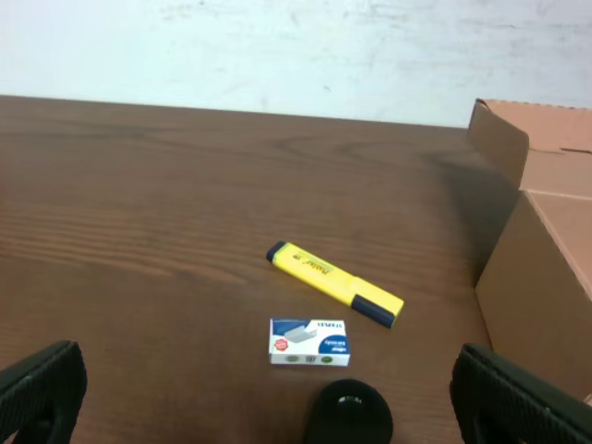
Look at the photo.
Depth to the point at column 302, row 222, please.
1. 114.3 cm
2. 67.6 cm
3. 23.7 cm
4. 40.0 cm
4
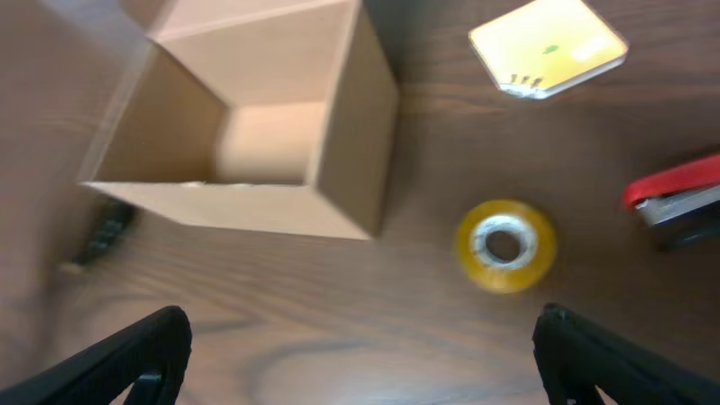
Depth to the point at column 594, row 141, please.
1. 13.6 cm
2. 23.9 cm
2
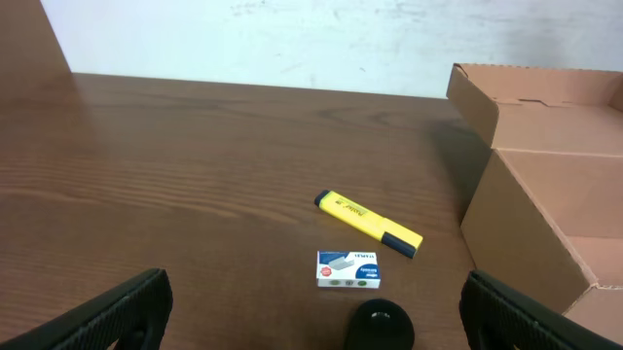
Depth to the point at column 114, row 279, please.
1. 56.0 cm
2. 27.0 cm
2
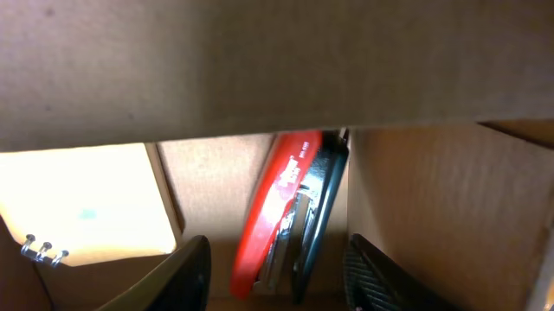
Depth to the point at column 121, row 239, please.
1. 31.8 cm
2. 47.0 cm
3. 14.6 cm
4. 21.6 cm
3
